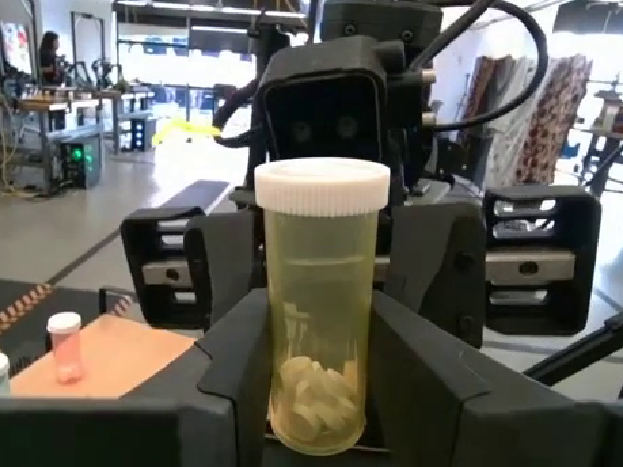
<question>Answer this for the image: pixel (25, 135) closer to the camera than pixel (247, 330)? (Y/N)</question>
<answer>N</answer>
<question>Answer this for the image: pixel (284, 334) closer to the camera than pixel (34, 65)? (Y/N)</question>
<answer>Y</answer>
<question>Answer this for the image: pixel (587, 105) closer to the camera than pixel (21, 175)? (Y/N)</question>
<answer>N</answer>
<question>How far does the camera sit from pixel (60, 177)?</question>
<answer>Approx. 4.08 meters</answer>
<question>How far is pixel (21, 175) located from pixel (247, 330)?</question>
<answer>Approx. 4.79 meters</answer>
<question>Please give distance of pixel (25, 135) from pixel (60, 177).</question>
<answer>Approx. 0.50 meters</answer>
